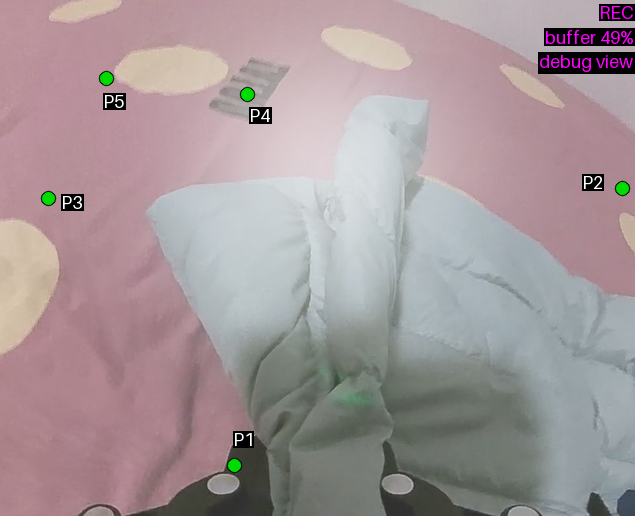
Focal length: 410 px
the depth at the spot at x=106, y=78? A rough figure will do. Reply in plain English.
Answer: I'd say 30 cm.
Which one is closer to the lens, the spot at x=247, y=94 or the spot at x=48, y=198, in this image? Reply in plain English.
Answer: It's the spot at x=48, y=198.
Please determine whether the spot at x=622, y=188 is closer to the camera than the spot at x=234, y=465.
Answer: No.
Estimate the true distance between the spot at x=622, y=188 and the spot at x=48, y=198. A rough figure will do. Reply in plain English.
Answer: Roughly 59 cm.
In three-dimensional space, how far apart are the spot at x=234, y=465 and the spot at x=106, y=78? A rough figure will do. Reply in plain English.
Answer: They're about 35 cm apart.
